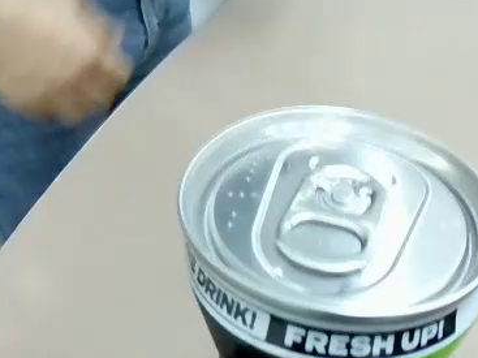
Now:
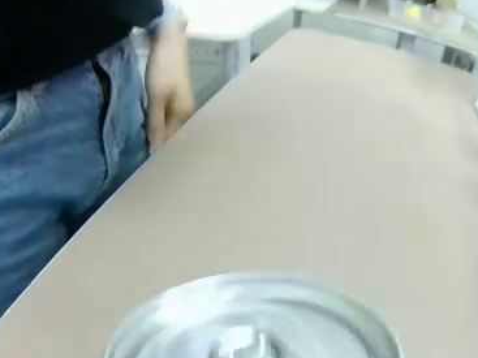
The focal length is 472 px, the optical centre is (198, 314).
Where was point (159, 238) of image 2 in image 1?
[211, 101]
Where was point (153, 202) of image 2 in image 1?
[203, 67]
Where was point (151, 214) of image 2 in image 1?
[202, 78]
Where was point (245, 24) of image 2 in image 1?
out of view
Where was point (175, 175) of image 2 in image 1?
[225, 41]
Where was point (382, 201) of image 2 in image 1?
[443, 71]
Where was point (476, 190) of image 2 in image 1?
out of view
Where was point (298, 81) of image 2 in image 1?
out of view
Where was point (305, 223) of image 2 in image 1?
[365, 87]
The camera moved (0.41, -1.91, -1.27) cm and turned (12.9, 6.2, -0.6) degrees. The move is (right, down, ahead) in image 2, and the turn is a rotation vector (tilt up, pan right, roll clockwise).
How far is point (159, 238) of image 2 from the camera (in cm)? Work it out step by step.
Match in image 1: (211, 101)
Lens distortion: too large to triangulate
Depth by eye ~ 31.9 cm
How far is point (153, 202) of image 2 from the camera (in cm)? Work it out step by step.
Match in image 1: (203, 67)
Lens distortion: too large to triangulate
Depth by eye ~ 34.6 cm
